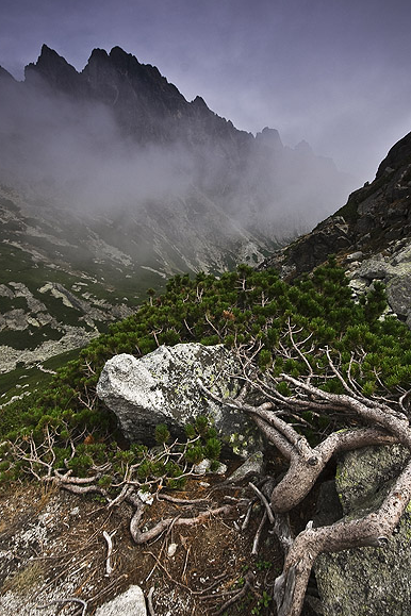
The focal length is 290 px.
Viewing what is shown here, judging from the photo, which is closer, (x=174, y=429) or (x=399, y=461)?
(x=399, y=461)

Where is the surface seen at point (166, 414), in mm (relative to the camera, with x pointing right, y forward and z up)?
(-1013, 7581, -2807)

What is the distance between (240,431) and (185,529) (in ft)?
8.27

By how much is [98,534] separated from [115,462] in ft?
5.40

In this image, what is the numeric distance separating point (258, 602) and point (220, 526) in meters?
1.42

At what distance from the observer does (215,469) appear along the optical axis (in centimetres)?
665

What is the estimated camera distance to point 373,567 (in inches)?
139

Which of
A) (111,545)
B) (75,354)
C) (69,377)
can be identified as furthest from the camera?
(75,354)

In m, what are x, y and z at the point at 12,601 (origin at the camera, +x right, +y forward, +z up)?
(-3.11, 4.63, -4.74)

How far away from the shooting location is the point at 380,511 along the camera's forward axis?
352cm

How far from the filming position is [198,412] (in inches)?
308

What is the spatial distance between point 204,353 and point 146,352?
2.38 meters

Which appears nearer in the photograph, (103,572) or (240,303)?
(103,572)

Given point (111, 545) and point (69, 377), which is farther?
point (69, 377)

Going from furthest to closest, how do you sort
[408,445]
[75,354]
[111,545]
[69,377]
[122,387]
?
[75,354] > [69,377] > [122,387] > [111,545] > [408,445]

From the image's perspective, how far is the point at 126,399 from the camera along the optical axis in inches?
292

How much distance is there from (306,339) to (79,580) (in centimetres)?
692

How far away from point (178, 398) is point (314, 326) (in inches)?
176

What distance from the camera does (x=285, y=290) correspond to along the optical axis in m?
11.1

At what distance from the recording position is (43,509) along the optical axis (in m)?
6.34

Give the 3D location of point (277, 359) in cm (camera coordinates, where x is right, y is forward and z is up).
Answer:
(194, 777, -139)

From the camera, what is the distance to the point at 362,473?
14.8 ft

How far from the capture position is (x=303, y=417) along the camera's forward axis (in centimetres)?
647
